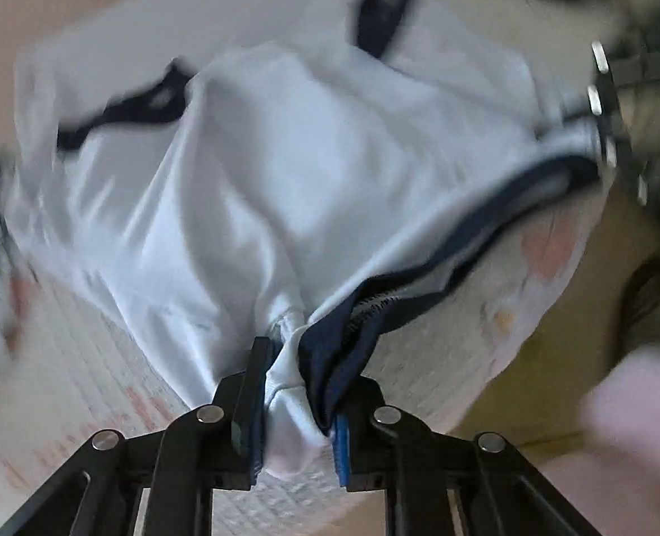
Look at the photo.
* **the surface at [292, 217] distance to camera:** 155 mm
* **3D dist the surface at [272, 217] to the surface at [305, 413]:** 94 mm
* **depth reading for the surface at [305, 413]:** 85 mm
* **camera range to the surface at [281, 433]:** 85 mm
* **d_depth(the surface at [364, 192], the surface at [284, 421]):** 75 mm
